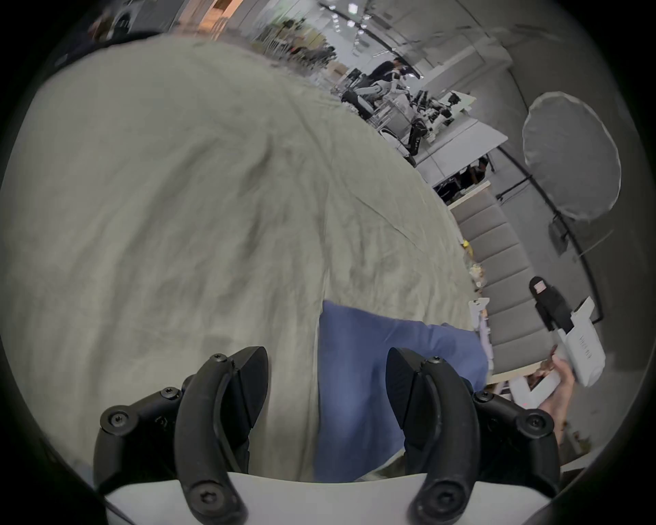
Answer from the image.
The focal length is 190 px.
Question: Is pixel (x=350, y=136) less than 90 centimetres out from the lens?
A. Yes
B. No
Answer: A

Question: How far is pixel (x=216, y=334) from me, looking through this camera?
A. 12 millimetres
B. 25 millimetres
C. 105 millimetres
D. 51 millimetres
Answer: C

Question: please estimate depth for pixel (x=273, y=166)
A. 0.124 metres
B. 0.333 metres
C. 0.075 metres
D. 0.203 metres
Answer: D

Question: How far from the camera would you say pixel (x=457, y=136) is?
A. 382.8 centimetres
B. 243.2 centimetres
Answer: B

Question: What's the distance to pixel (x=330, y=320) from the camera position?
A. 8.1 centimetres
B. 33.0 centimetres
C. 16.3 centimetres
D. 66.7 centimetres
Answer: C

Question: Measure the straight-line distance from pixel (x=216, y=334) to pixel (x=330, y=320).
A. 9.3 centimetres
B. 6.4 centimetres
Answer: A

